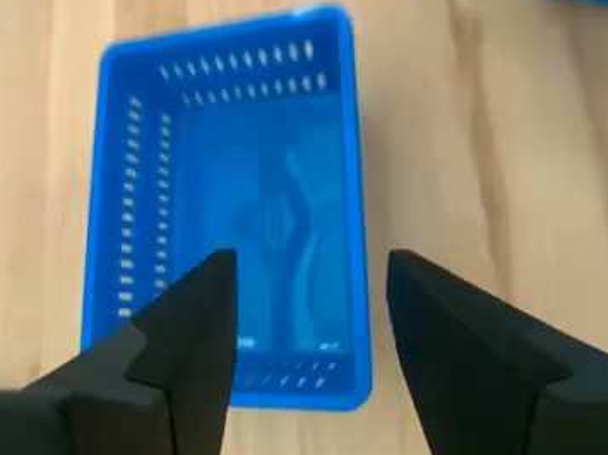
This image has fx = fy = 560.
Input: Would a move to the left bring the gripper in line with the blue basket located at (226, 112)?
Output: Yes
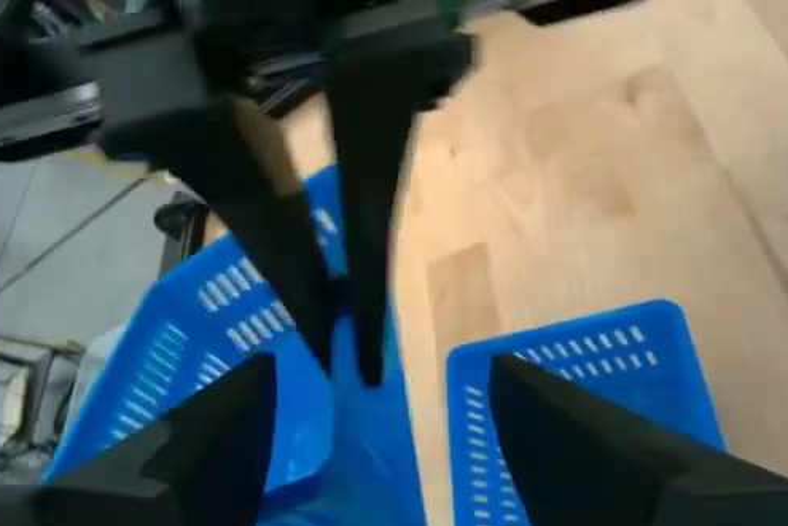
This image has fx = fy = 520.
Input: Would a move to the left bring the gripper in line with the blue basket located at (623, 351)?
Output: No
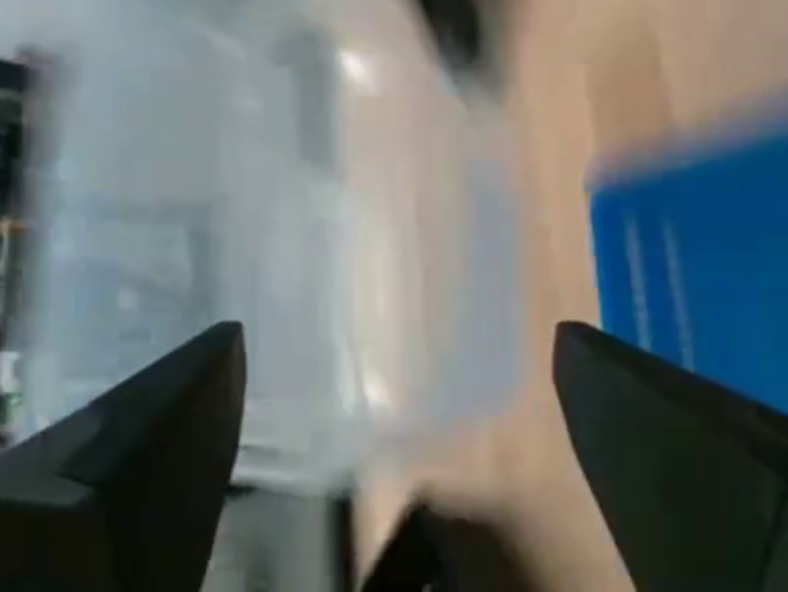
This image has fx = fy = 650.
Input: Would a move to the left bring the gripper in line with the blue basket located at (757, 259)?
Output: No
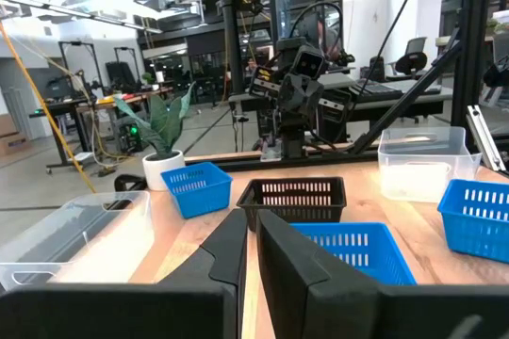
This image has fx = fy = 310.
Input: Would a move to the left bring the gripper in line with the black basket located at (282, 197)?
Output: No
